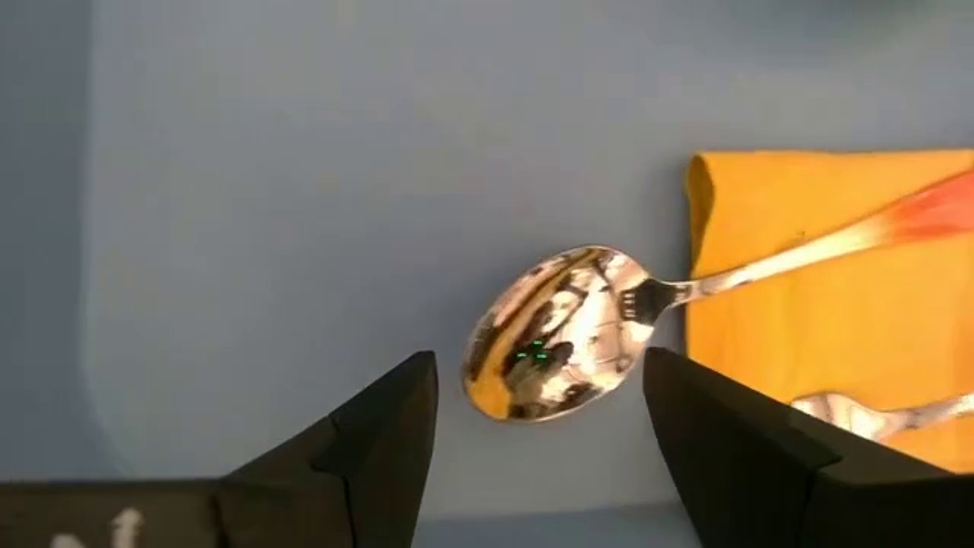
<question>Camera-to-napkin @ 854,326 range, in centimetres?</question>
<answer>I'd say 16.8 centimeters.</answer>
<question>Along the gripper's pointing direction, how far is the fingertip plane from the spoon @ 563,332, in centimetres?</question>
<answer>1.7 centimeters in the pointing direction.</answer>
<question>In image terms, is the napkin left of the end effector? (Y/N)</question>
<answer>N</answer>
